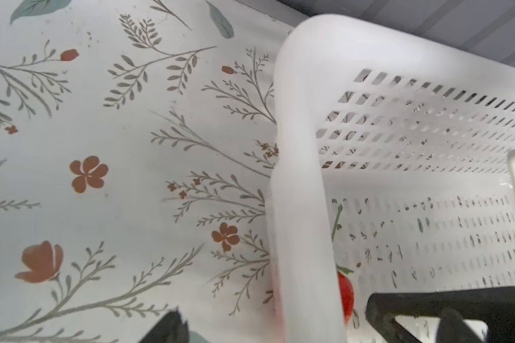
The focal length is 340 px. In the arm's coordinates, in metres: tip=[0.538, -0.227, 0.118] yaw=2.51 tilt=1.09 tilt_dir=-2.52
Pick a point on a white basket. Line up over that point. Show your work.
White basket: at (305, 156)
Going straight down, the gripper lands at: (208, 336)
Offset right in the picture ≈ -0.008 m (measured parallel to the ground, though from here the point appears right of the landing spot)
Offset up in the picture ≈ 0.043 m
Picture right, in the arm's axes = (cos(yaw), sin(yaw)) = (cos(2.51), sin(2.51)) = (-0.807, 0.590)
Picture up, in the arm's axes = (-sin(yaw), cos(yaw)) = (-0.590, -0.807)
Move = offset right · picture right + offset up · picture up = -0.008 · (-0.807, 0.590) + 0.043 · (-0.590, -0.807) = (-0.019, -0.039) m
Goal = tip + move = (0.538, -0.227) + (-0.019, -0.039) = (0.519, -0.266) m
Distance to move = √((-0.019)² + (-0.039)²) = 0.043 m
Lined up already (within 0.02 m)? 0.043 ≥ 0.02, so no
